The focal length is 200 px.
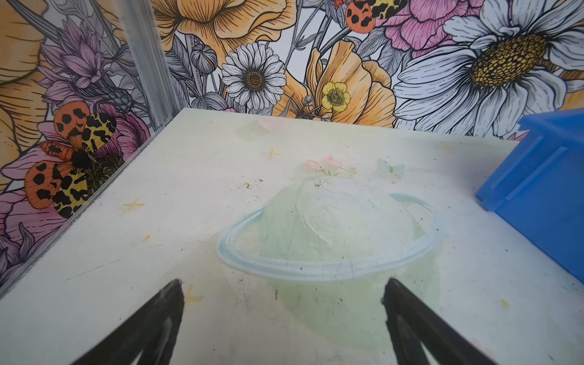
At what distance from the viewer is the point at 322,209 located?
0.259 meters

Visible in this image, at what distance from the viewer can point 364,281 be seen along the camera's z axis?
199mm

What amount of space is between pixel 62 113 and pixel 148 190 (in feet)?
0.463

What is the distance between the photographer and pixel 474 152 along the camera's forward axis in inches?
14.72

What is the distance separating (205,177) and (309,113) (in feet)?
0.859

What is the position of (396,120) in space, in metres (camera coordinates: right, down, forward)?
(0.236, -0.111, 0.434)

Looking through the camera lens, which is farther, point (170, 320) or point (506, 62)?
point (506, 62)

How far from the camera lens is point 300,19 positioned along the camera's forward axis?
346 mm

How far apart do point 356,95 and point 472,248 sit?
300 mm

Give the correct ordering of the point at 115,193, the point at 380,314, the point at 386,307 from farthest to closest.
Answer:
the point at 115,193, the point at 380,314, the point at 386,307

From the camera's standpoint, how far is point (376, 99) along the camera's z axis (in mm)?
413

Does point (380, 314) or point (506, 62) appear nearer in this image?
point (380, 314)

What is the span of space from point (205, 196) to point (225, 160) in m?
0.072

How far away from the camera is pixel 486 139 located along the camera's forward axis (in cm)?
41.0

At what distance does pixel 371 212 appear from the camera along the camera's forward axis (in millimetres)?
260

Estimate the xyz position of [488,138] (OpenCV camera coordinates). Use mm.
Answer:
(411, -71, 413)

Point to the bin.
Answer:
(544, 189)

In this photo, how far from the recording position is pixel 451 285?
0.201m
